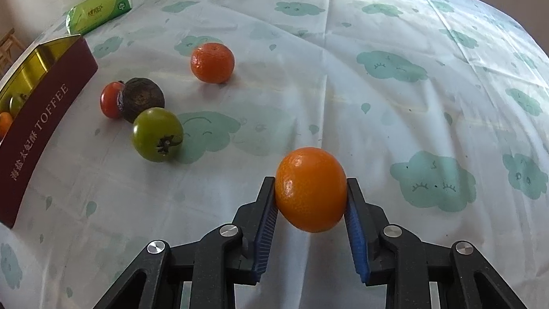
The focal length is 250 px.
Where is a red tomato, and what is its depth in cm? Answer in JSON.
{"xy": [110, 94], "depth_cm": 15.3}
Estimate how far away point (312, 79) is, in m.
0.204
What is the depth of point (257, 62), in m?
0.218
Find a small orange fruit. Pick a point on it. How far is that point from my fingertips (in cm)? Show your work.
Where the fingertips would meet: at (311, 188), depth ≈ 12.9 cm
Small orange fruit: at (311, 191), depth ≈ 9.9 cm
Ahead = object depth − fingertip depth = 9.9 − 12.9 = -3.0 cm
Right of the fingertips ≈ 0.0 cm
Down from the fingertips ≈ -0.7 cm
Straight-line distance = √(ahead² + right² + down²) = √((-3.0)² + 0.0² + (-0.7)²) = 3.1 cm
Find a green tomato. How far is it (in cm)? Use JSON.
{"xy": [159, 133], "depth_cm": 12.9}
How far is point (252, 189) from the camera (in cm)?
14.0
